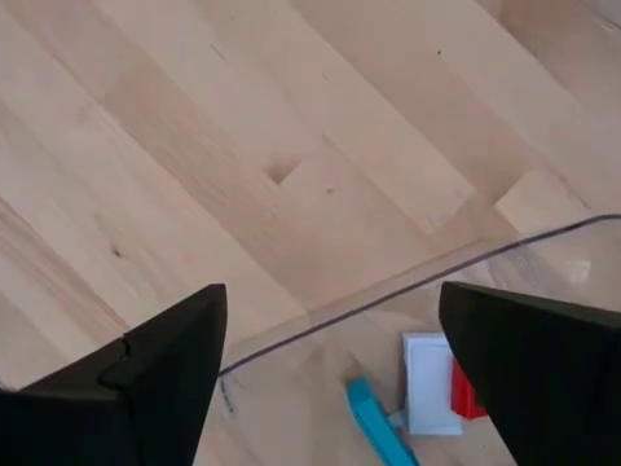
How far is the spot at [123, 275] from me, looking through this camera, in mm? About 286mm
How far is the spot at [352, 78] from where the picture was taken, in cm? About 29.1cm
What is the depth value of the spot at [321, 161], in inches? About 11.4in
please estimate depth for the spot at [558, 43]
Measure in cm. About 29.4cm
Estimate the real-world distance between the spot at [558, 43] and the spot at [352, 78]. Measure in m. About 0.145m
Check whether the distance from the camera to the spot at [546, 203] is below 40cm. Yes
